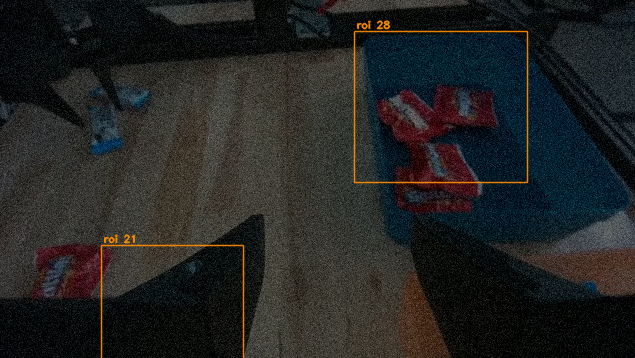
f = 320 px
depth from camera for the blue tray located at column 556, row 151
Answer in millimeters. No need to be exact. around 315 mm
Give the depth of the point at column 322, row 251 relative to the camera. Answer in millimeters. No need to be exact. around 296 mm
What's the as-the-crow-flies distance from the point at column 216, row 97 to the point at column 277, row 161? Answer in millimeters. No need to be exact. around 152 mm
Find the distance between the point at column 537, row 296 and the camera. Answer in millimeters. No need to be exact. around 58 mm
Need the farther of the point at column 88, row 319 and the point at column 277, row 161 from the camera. the point at column 277, row 161
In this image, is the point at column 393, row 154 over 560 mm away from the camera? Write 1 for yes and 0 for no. 0
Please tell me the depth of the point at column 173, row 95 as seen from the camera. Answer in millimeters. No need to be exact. around 450 mm
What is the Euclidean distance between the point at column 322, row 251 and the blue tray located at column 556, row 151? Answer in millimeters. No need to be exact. around 249 mm
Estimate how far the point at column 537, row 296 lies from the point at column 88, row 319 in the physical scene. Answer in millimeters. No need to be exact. around 69 mm
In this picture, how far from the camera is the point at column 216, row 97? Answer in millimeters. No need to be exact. around 442 mm
